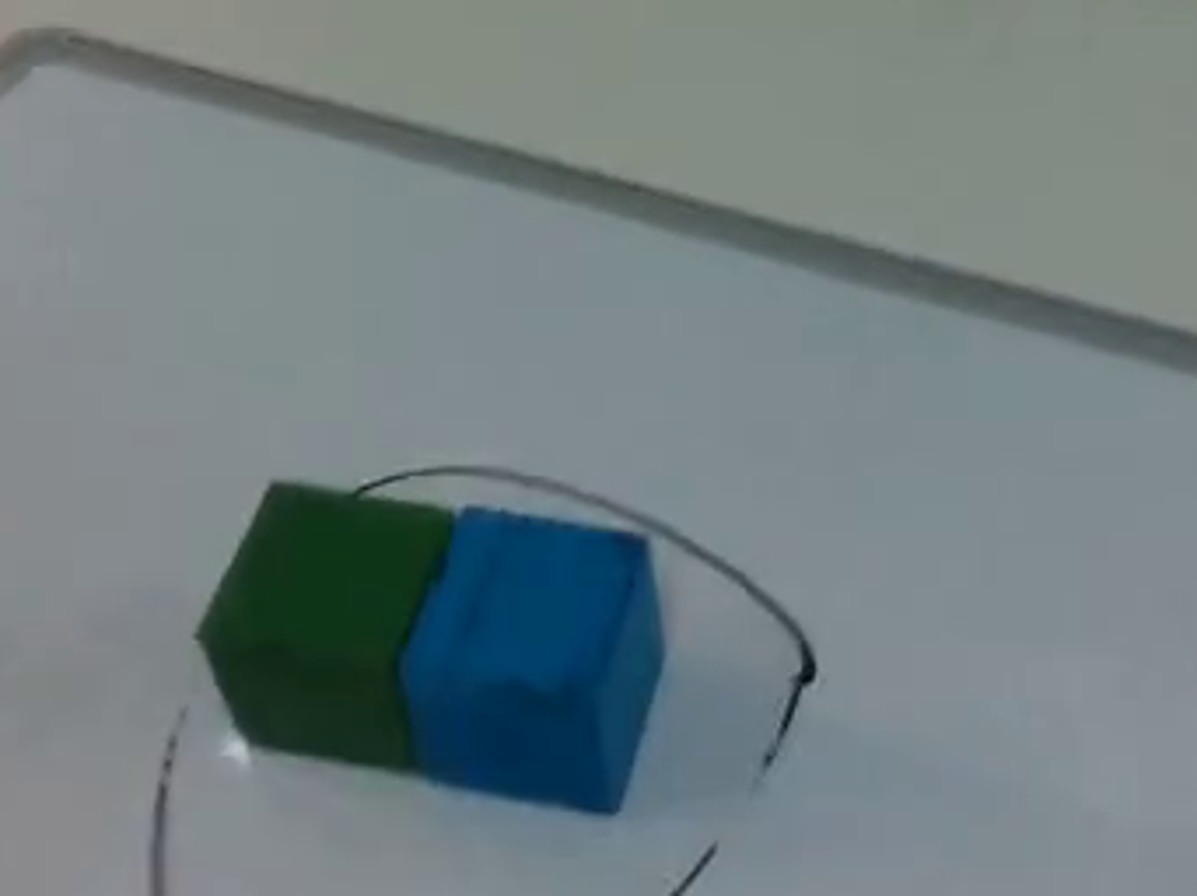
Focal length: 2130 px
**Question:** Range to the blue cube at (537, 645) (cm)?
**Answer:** It's about 49.5 centimetres away.

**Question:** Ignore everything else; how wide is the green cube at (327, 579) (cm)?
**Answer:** roughly 4.8 centimetres

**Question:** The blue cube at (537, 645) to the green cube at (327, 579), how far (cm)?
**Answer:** approx 5.6 centimetres

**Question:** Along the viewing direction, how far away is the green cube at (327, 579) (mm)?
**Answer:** 514 millimetres.

